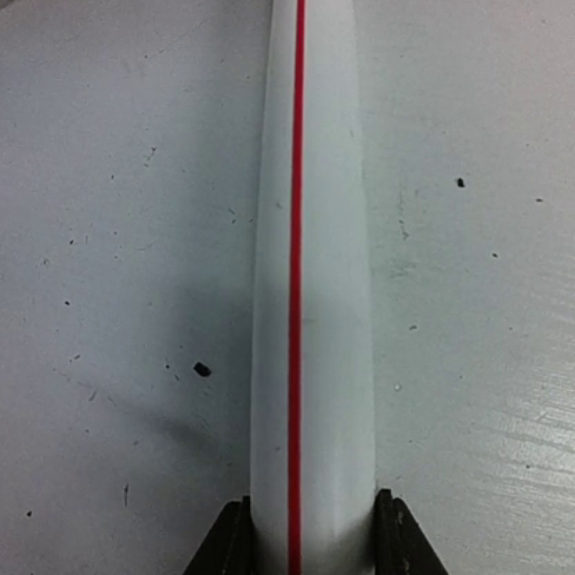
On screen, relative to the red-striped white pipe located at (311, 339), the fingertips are lower.
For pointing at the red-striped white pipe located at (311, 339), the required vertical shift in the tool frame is up.
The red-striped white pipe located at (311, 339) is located 39 millimetres from the end effector's fingertips.
